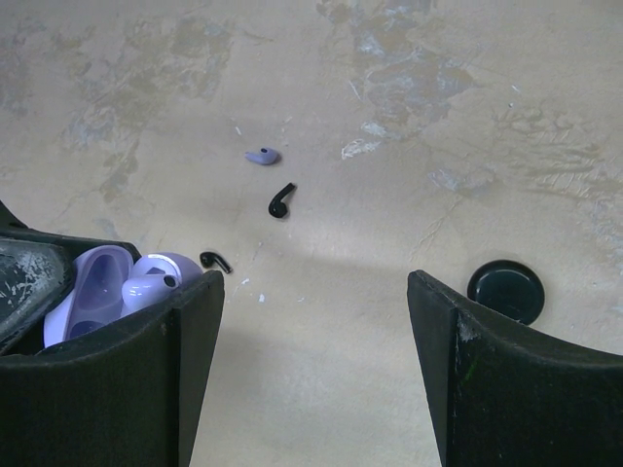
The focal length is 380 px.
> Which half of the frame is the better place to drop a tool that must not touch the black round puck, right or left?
left
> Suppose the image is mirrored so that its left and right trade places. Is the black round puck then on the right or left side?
left
